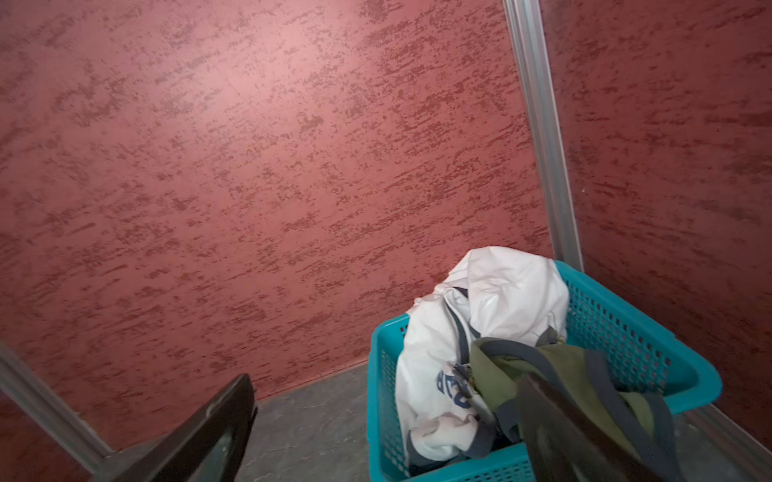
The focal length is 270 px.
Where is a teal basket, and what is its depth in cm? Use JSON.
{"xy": [652, 362], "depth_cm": 30.1}
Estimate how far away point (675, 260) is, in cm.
32.6
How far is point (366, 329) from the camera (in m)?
0.594
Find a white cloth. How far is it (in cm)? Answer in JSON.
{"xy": [516, 303], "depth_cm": 42.1}
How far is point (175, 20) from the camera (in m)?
0.404
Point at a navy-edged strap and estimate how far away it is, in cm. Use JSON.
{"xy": [655, 459], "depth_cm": 20.8}
